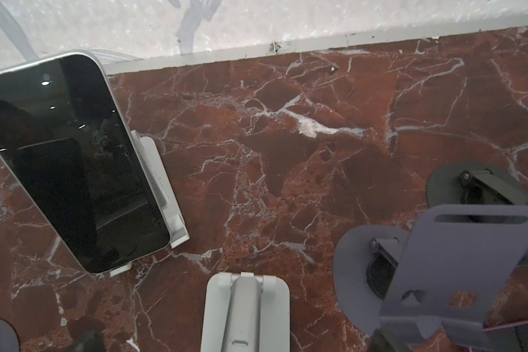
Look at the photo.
Checking alignment with the empty purple stand located at x=449, y=267: does the arm go left or right? Answer in JSON.
Answer: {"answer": "right"}
Report fingertip-to-white phone stand located at x=244, y=319 range. Report lengths in inches. Answer in JSON.
Answer: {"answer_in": 3.5}
Suppose you drive the end effector forward by 0.9 in. Would you still come up short of the empty purple stand located at x=449, y=267? Answer in JSON.
Answer: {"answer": true}
